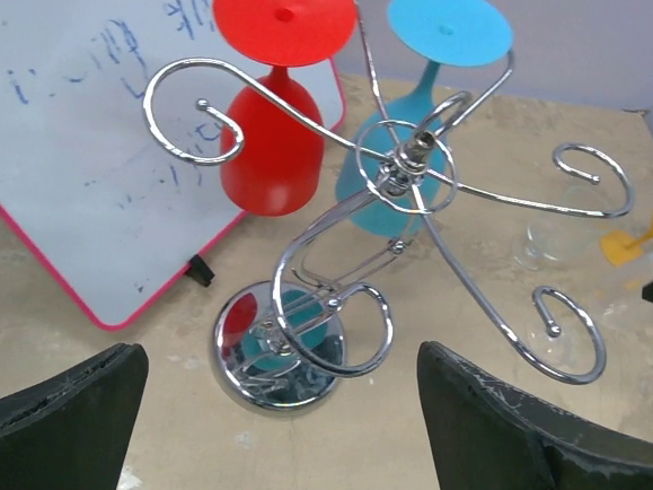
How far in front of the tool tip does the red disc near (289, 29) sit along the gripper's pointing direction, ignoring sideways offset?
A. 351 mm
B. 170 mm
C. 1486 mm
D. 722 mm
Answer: B
